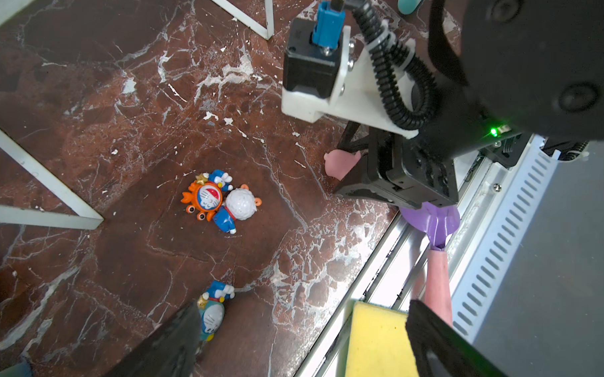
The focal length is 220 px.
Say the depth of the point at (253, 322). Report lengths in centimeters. 22.6 cm
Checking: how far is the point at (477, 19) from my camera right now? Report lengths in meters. 0.063 m
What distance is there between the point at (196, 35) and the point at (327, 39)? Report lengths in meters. 0.258 m
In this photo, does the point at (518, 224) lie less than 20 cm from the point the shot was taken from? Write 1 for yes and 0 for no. 0
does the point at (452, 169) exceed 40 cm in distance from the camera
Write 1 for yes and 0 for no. 0
